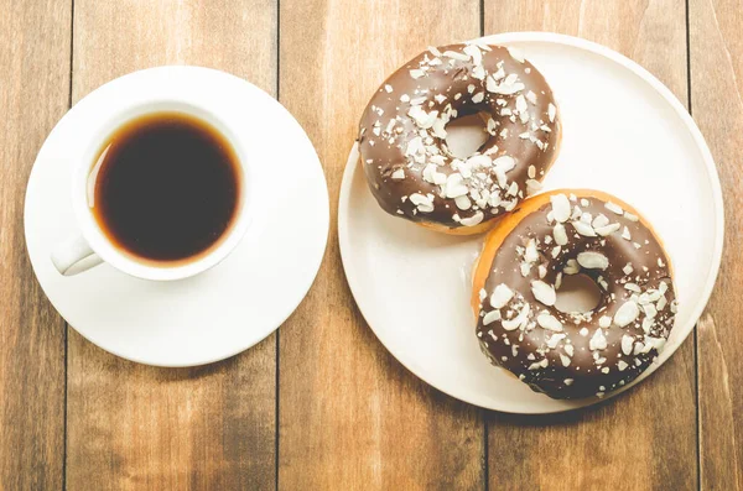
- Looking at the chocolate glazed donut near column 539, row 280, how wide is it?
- 92 mm
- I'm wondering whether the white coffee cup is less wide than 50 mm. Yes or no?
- no
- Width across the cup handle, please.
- 18 mm
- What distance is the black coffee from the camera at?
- 500 mm
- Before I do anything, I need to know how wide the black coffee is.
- 64 mm
